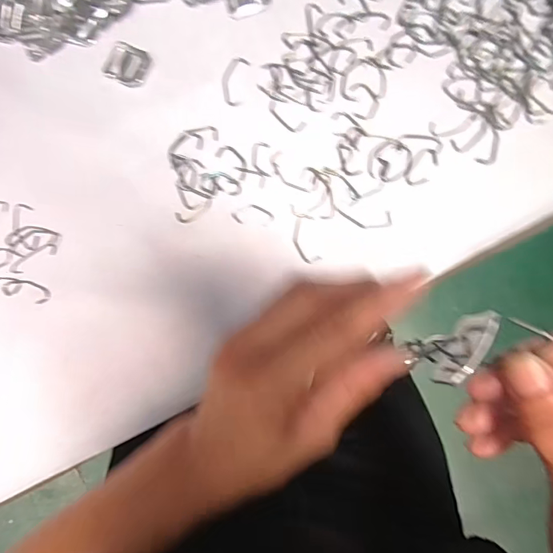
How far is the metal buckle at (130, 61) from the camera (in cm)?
34.9
